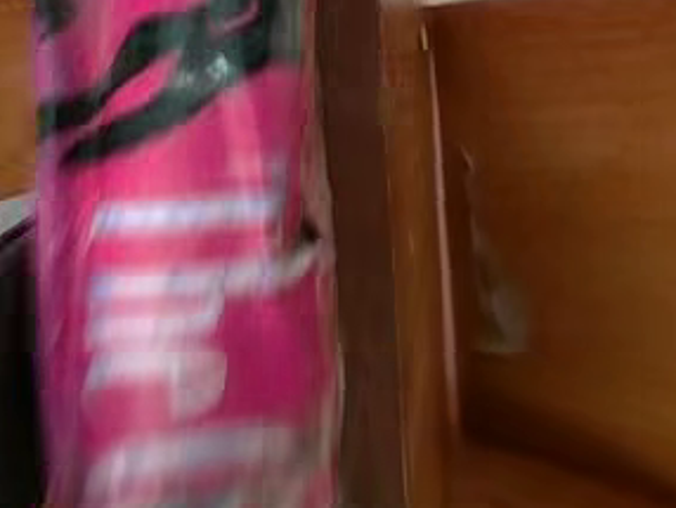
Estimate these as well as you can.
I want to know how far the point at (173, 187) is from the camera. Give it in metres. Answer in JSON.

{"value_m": 0.068}

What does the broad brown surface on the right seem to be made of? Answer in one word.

Wood

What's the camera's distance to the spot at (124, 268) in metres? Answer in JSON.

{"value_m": 0.069}

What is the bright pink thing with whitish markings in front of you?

Possibly a package, but too blurry to be sure

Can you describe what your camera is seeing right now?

The view is very blurry, with a bright pink item filling much of the left side; it has dark markings near the top and blurred whitish lettering or stripes below. To the right are brown surfaces that look like wooden furniture, with a dark vertical strip beside the pink item and a pale smudge or reflection on the wood.

